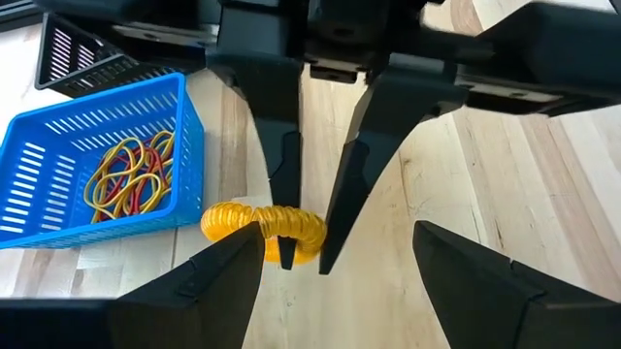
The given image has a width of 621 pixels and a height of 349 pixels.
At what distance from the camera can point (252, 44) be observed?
94 millimetres

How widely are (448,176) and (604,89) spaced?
0.130m

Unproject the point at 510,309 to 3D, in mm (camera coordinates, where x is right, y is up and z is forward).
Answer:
(40, -27, 63)

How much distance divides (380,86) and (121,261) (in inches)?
9.66

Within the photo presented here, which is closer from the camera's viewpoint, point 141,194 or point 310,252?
point 310,252

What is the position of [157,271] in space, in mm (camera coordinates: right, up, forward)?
(-117, -71, 235)

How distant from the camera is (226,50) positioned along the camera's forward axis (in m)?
0.094

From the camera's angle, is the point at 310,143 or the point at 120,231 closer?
the point at 120,231

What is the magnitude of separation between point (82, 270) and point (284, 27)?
0.261 meters

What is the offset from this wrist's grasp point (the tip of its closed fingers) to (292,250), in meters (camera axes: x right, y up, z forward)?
(-0.018, -0.009, 0.011)

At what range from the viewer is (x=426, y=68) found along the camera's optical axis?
0.339 feet

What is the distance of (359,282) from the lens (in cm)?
20.4

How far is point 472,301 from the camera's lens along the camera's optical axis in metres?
0.075

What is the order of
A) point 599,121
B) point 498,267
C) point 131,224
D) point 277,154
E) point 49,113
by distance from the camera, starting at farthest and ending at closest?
point 49,113 > point 599,121 > point 131,224 > point 277,154 > point 498,267

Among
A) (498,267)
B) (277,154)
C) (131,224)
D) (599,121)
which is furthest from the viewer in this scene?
(599,121)

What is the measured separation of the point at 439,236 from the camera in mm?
91

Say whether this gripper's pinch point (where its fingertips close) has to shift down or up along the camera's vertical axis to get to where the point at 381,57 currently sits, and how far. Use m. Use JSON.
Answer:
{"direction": "up", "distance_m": 0.060}

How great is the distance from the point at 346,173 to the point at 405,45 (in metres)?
0.046

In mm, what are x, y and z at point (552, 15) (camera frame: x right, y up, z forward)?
(66, 45, 86)

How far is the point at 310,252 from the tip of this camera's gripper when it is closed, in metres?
0.020

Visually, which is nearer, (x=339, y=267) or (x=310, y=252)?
(x=310, y=252)

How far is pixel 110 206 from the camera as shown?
25.7 cm

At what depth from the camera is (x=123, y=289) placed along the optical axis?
0.234 m

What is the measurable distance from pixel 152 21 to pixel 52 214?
23.4 centimetres

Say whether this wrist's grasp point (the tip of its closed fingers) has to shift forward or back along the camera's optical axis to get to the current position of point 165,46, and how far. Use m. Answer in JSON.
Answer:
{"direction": "forward", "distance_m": 0.027}

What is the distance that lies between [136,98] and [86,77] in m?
0.067

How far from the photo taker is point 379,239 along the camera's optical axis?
0.212m
